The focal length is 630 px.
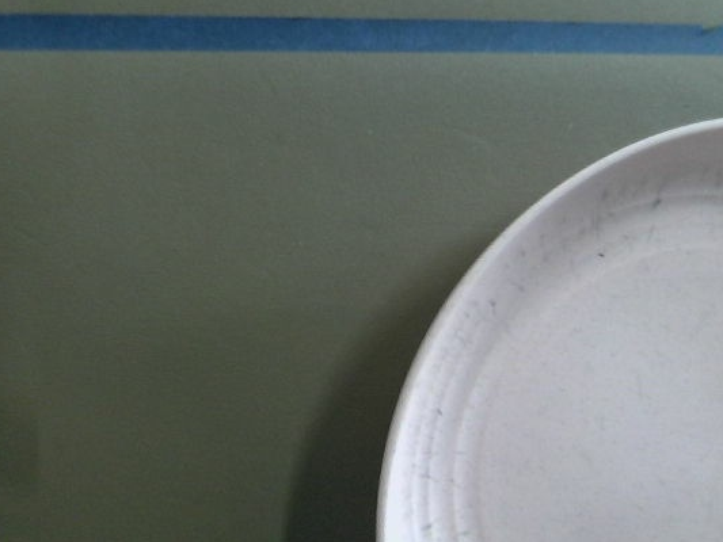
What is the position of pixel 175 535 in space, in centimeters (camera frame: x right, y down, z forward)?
(-5.6, 8.0, 18.8)

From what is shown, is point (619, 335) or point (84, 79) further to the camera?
point (619, 335)

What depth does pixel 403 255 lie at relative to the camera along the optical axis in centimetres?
19.5

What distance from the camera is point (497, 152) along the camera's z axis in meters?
0.199

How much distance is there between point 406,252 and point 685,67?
0.111 m

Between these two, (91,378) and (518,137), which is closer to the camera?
(91,378)

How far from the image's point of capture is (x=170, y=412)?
0.606ft

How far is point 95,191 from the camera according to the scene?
17.6cm

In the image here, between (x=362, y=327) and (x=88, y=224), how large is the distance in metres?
0.086

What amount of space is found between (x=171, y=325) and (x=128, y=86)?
0.228ft

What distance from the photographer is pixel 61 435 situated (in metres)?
0.179

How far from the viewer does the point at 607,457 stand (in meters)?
0.203

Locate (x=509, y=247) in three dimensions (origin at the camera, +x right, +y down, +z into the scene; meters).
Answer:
(0.041, -0.007, 0.177)

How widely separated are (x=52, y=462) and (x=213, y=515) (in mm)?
50

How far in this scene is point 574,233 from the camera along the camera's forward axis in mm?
189

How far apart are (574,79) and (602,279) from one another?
6.4 cm

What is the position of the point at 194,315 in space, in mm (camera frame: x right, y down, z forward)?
(-49, 13, 184)

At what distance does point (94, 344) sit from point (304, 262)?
65mm

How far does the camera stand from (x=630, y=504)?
20.6cm

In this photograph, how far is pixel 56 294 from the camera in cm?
17.6

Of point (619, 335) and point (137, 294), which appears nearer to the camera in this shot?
point (137, 294)
